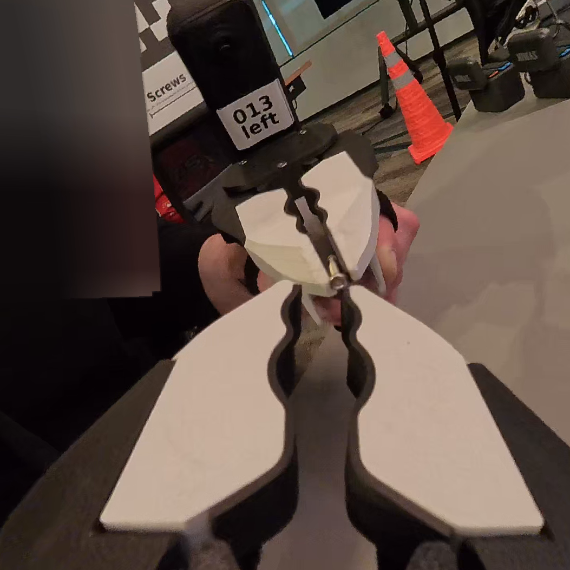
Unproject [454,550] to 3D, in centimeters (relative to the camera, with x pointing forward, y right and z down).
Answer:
(5.8, 2.5, 3.8)

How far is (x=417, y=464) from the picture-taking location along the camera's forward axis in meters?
0.07

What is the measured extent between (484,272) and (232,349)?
0.30 metres

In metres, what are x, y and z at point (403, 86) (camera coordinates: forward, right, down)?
(2.494, 0.680, -1.111)

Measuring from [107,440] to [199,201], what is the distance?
167.1 centimetres

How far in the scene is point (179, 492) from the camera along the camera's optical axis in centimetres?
6.7

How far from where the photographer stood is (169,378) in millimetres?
92

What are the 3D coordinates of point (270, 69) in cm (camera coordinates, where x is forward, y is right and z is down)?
(24.6, -0.7, -11.5)

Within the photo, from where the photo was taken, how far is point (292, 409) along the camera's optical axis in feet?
1.12

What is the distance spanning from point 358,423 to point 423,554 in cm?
2.6

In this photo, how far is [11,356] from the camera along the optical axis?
0.27 meters

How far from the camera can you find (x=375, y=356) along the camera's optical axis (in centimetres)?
9.5

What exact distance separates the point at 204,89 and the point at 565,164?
34.4 cm

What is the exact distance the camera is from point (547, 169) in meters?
0.41

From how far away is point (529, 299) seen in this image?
289 mm

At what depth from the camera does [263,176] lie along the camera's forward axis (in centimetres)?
23.9
